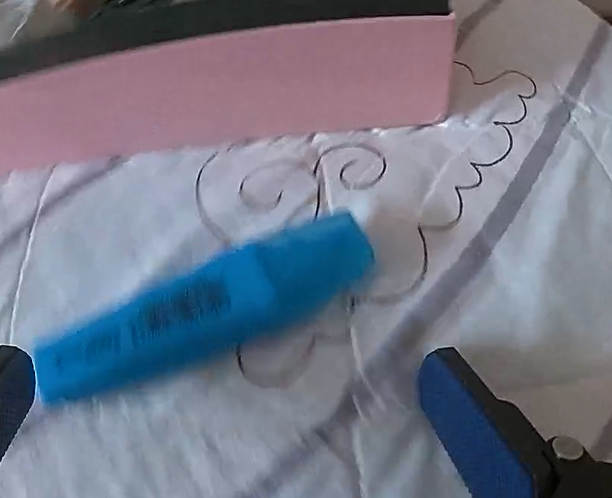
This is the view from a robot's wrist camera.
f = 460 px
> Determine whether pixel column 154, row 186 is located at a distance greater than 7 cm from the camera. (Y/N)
Y
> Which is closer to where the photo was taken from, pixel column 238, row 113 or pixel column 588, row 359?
pixel column 588, row 359
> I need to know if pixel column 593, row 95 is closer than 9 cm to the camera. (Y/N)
N
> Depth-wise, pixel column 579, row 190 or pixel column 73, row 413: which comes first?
pixel column 73, row 413
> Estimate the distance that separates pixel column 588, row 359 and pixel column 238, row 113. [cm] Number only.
13
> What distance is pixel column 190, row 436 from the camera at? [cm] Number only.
11
